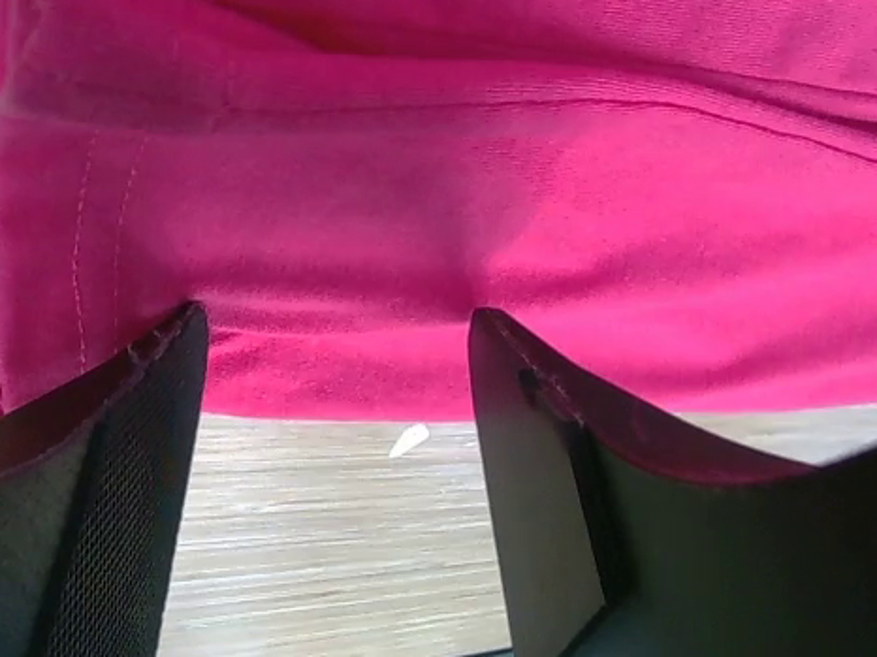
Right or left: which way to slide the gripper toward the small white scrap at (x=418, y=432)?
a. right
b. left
a.
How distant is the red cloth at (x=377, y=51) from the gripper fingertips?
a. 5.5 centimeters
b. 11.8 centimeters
a.
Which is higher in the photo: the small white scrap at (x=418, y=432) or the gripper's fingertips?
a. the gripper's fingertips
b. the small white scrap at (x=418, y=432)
a.
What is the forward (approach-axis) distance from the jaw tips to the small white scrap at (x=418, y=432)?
0.7 centimeters
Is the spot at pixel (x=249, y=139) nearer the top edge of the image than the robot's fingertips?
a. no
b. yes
b.
